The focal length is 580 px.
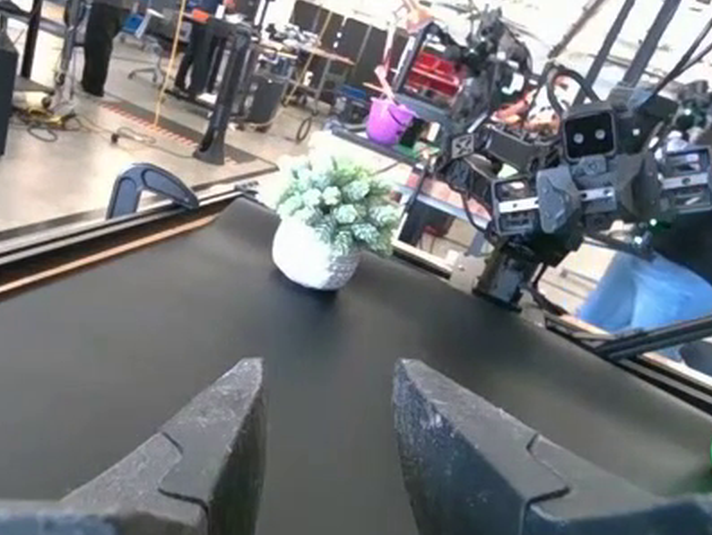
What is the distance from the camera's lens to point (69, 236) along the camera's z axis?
0.492m

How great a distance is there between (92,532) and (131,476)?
1.16 inches

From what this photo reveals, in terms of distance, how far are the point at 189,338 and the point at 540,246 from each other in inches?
18.08

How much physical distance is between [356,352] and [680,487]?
0.293 m

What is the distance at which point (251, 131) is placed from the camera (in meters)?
5.570

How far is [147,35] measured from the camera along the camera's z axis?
5476mm

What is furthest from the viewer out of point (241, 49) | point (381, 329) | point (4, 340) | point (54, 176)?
point (241, 49)

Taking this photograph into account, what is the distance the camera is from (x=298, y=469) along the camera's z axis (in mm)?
350

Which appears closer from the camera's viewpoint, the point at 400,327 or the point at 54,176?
the point at 400,327

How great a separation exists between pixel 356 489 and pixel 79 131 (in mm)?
4272

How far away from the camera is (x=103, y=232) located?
52.9cm

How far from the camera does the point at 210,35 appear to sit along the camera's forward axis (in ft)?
17.123

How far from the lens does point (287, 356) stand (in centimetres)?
47.1

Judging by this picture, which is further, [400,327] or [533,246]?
[533,246]

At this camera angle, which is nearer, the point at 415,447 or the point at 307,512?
the point at 415,447

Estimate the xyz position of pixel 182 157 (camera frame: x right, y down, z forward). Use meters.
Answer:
(-1.314, -0.831, 4.277)

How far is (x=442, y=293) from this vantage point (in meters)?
0.746

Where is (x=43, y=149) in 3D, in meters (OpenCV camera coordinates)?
(-1.912, -0.725, 3.370)

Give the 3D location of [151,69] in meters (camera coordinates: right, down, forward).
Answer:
(-2.066, -2.001, 5.706)

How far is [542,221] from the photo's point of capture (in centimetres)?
59.6

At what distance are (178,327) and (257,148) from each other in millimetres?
4975

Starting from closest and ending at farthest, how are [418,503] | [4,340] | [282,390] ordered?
[418,503] < [4,340] < [282,390]

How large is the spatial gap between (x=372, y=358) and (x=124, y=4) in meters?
5.020
